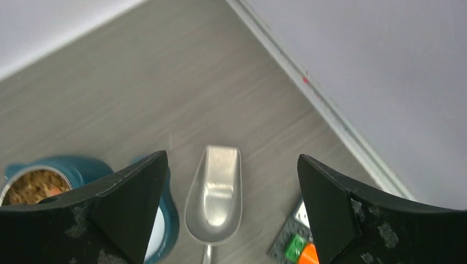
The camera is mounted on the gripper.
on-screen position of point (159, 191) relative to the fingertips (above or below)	below
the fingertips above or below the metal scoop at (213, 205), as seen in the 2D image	above
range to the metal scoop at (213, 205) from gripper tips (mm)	244
